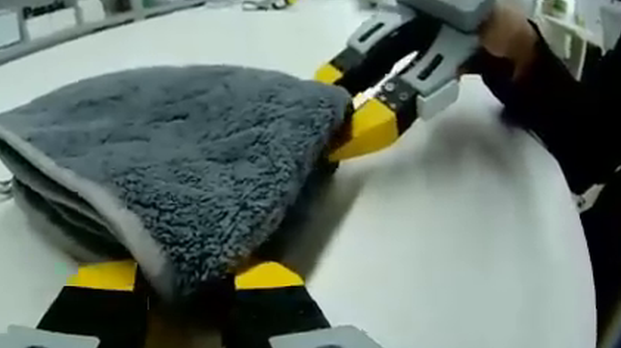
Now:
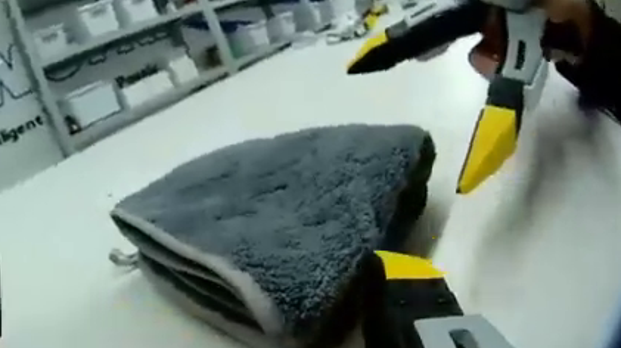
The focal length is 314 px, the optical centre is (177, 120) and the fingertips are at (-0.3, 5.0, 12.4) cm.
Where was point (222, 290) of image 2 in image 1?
[105, 233]
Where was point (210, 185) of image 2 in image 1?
[99, 106]
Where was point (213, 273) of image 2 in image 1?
[94, 210]
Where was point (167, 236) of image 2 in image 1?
[43, 158]
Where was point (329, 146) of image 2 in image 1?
[246, 84]
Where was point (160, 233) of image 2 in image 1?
[35, 154]
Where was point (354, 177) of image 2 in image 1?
[276, 119]
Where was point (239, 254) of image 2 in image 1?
[126, 187]
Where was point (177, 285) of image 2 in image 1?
[54, 219]
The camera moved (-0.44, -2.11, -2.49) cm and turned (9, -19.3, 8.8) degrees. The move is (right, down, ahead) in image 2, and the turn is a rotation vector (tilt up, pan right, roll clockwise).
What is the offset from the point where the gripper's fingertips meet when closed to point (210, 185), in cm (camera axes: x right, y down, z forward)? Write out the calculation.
Match in image 1: (99, 106)
Lens distortion: small
Corrected for the turn = (99, 106) rotated by (-9, 19.3, -8.8) degrees = (209, 159)
Shift in y = 159 − 185 = -26 px
Pixels from centre = 159 − 120 = 39 px
Depth = (focal length × move down − pixels from centre × move ahead) ÷ shift = (314 × (-2.11) − 39 × (-2.49)) ÷ (-26) = (-662.54 − (-97.11)) ÷ (-26) = -565.43 ÷ (-26) = 21.7 cm
Right of the camera = (x − centre x) × depth ÷ focal length = (210 − 177) × 21.7 ÷ 314 = 2.3 cm
Down from the camera = (y − centre y) × depth ÷ focal length = (185 − 120) × 21.7 ÷ 314 = 4.5 cm
Offset = (right, down, depth) − fingertips = (2.3, 4.5, 21.7) − (-0.3, 5.0, 12.4) = (2.6, -0.5, 9.3) cm
Between the fingers? no
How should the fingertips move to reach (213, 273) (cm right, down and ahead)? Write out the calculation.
Match in image 1: (94, 210)
Lens distortion: too large to triangulate
Depth ≈ 13.2 cm
Right of the camera ≈ 1.6 cm
Down from the camera ≈ 7.1 cm
Offset = (right, down, depth) − fingertips = (1.6, 7.1, 13.2) − (-0.3, 5.0, 12.4) = (1.9, 2.1, 0.8) cm
Between the fingers? no
